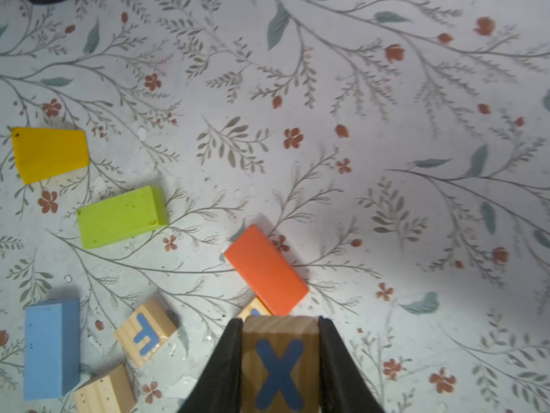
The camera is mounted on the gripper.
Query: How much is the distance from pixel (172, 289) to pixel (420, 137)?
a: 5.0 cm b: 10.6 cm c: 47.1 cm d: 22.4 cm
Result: d
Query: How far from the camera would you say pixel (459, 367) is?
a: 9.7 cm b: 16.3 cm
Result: b
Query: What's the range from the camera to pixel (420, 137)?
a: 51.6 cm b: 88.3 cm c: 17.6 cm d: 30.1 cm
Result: c
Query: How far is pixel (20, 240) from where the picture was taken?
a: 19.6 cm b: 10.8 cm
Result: a
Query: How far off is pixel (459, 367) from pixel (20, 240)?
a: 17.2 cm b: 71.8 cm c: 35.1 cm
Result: c
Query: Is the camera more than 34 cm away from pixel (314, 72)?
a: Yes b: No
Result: b
